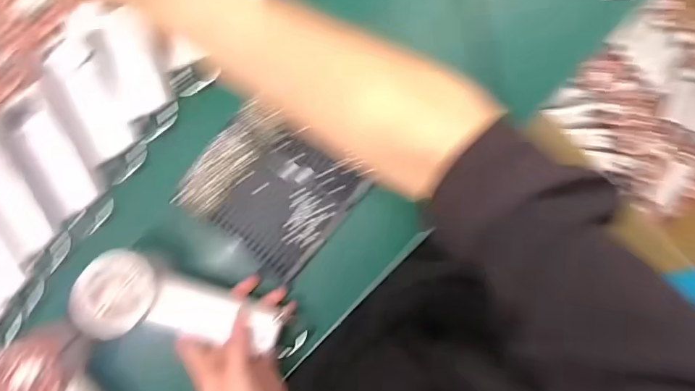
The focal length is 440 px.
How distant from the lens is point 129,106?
41.4 cm

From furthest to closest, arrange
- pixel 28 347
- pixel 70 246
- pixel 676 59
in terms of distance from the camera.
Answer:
pixel 676 59 > pixel 70 246 > pixel 28 347

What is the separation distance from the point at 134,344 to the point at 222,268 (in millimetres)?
112

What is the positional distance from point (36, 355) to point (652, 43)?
1.214m

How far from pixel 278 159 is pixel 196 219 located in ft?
0.304

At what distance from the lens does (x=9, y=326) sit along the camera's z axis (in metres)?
0.406

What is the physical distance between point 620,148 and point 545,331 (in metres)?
0.903

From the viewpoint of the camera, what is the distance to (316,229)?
0.413 m

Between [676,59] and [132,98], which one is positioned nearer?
[132,98]

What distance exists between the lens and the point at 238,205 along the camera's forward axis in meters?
0.409

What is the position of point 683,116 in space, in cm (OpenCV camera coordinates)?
(77.0, -18.2, 104.6)

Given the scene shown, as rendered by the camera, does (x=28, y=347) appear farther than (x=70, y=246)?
No

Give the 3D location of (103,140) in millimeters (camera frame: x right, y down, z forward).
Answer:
(-232, -52, 404)

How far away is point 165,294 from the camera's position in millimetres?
375

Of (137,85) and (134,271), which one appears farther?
(137,85)

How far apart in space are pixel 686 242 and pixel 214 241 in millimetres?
1070

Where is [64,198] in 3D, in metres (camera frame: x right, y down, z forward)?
(-0.269, 0.003, 0.404)

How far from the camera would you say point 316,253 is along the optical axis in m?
0.411

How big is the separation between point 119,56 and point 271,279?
0.834 feet

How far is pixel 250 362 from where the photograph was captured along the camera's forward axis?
1.218 ft

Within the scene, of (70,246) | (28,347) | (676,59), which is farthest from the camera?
(676,59)

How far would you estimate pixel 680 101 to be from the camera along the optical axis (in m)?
1.040

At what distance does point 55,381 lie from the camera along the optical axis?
0.381m
